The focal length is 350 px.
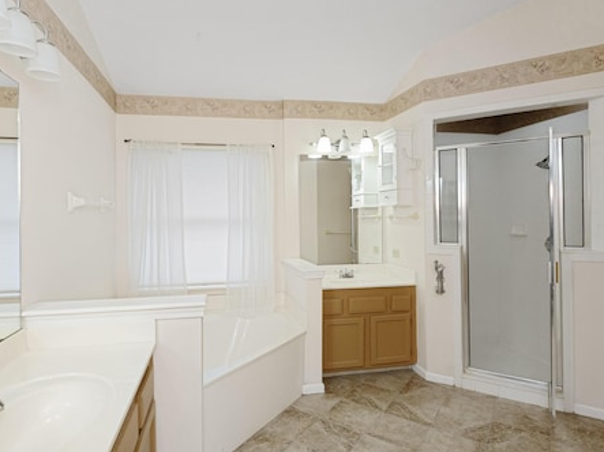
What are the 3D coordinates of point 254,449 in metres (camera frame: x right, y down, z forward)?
(-0.29, 1.32, 2.03)

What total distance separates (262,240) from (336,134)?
1.30m

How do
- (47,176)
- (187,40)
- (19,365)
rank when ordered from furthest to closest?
1. (187,40)
2. (47,176)
3. (19,365)

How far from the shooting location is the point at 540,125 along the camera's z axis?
3.24m

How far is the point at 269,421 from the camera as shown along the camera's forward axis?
2.32m

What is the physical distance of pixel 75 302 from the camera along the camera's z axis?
1.54 metres

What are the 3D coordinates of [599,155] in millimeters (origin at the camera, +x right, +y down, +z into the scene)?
(1962, -463, 2496)

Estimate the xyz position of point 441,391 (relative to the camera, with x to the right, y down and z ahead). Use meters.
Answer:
(1.07, 1.29, 2.79)

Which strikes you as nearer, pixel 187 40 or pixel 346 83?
pixel 187 40

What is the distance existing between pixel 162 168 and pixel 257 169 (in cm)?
84

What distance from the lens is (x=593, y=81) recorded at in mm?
2470

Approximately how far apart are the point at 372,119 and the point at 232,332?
8.17ft

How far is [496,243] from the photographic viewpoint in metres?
2.98

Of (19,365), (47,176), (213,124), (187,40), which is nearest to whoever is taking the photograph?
(19,365)

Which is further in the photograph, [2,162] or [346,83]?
[346,83]

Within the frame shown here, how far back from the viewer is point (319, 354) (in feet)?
9.01

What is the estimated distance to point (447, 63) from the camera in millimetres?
2915

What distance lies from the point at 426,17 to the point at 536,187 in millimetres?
1499

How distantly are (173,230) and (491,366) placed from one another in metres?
2.85

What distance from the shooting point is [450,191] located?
2983mm

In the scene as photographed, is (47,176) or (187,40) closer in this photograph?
(47,176)

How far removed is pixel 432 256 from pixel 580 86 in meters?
1.49

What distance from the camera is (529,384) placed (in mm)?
2693
